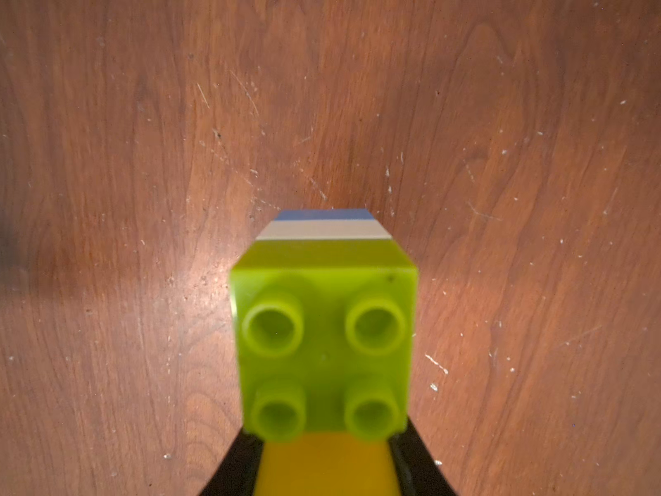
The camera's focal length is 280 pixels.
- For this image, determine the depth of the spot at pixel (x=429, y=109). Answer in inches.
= 4.6
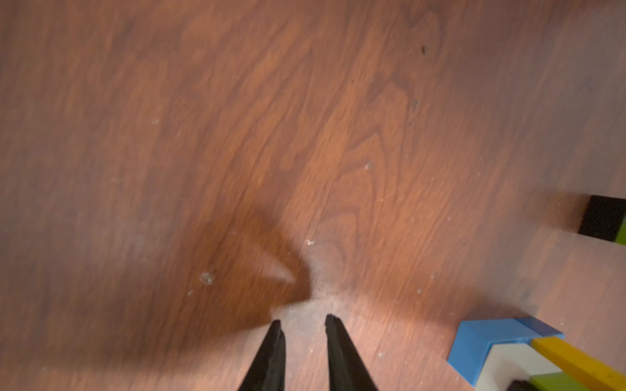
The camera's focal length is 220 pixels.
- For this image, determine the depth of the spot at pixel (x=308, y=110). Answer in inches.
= 3.5
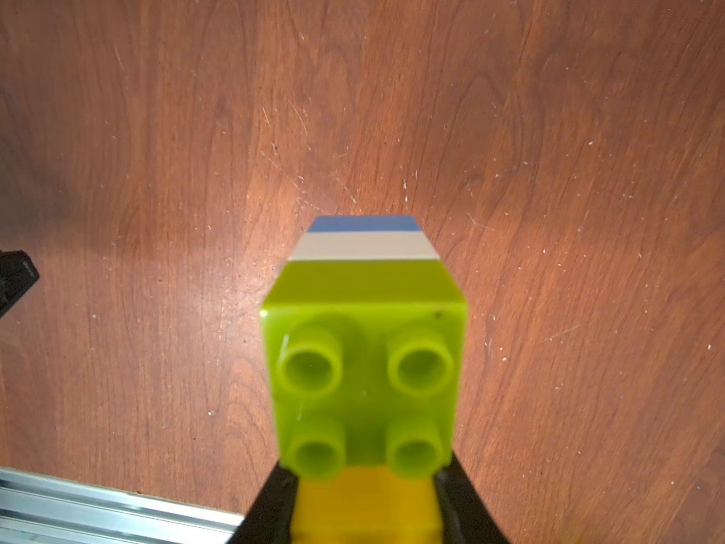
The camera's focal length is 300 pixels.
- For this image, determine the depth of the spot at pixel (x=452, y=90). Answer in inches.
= 6.7
